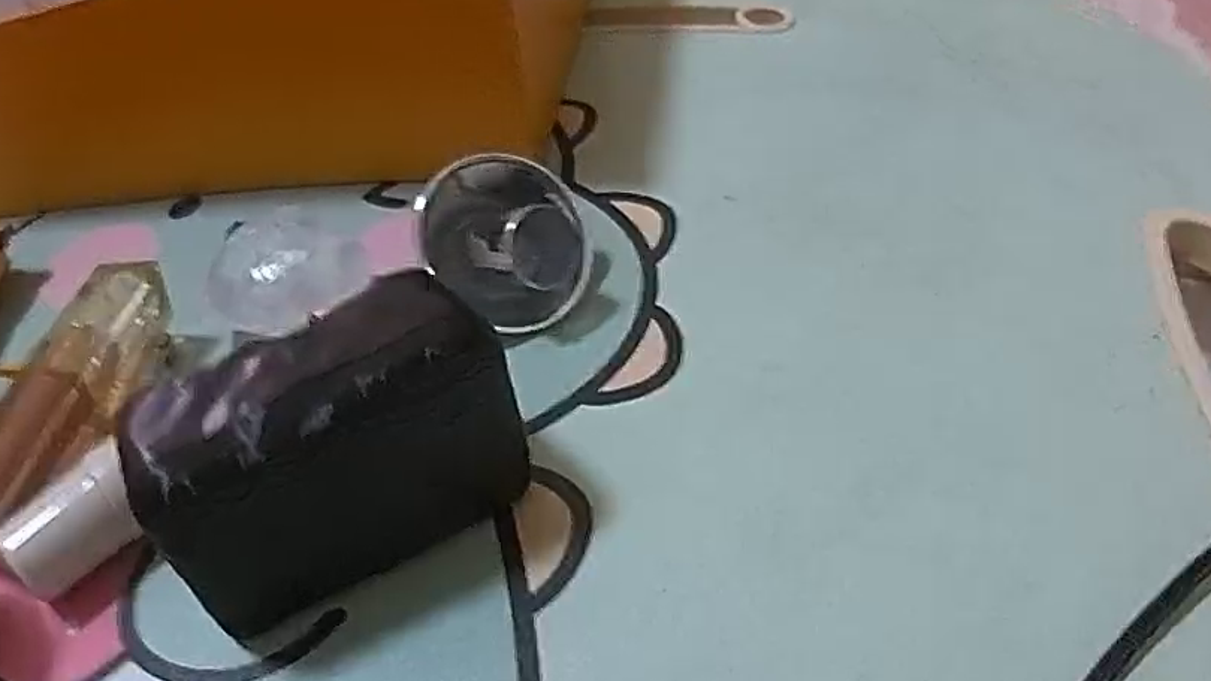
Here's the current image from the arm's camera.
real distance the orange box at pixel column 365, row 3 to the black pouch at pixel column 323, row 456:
4.5 in
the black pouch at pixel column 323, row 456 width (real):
1.6 in
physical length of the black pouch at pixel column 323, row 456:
2.2 in
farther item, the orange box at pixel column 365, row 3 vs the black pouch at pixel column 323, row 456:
the orange box
